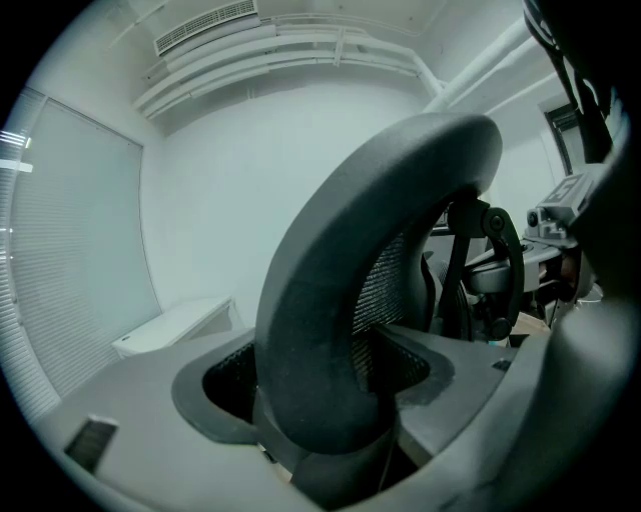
> What's the camera's distance to point (248, 317) in m? A rough figure will do. Format: JSON
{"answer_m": 1.19}
> Estimate the true distance between point (317, 169) and point (360, 133). Answer in m. A rough figure will do. Format: JSON
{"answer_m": 0.55}
> Point (367, 131) to point (248, 317), how far in m? A rough figure will do. Format: JSON
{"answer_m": 1.99}
> What depth does the camera see point (223, 151) at in m? A rough figure will do. Format: JSON
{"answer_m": 1.05}
